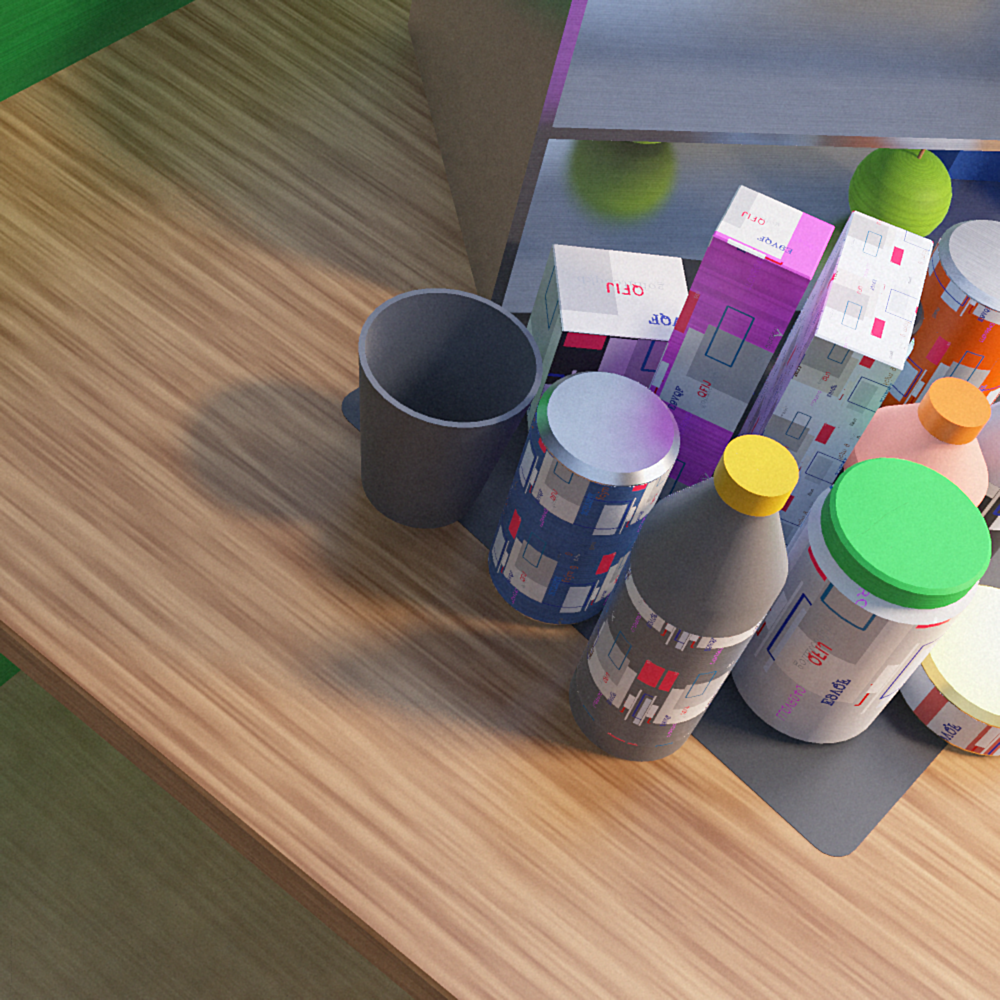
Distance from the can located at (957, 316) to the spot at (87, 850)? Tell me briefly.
Just about 91.0 cm.
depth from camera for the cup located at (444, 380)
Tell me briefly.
Roughly 74.9 cm.
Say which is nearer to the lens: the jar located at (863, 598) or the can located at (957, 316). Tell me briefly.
The jar, by the look of it.
